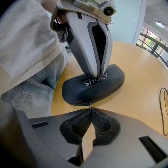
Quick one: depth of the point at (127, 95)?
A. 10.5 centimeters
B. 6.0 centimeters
A. 10.5 centimeters
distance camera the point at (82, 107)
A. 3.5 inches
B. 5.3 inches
B. 5.3 inches
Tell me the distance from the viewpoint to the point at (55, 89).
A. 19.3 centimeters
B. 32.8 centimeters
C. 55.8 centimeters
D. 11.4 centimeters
A. 19.3 centimeters
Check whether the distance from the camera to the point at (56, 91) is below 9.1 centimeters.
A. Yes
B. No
B. No
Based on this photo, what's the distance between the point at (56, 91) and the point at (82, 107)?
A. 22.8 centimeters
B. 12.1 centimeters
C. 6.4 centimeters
B. 12.1 centimeters
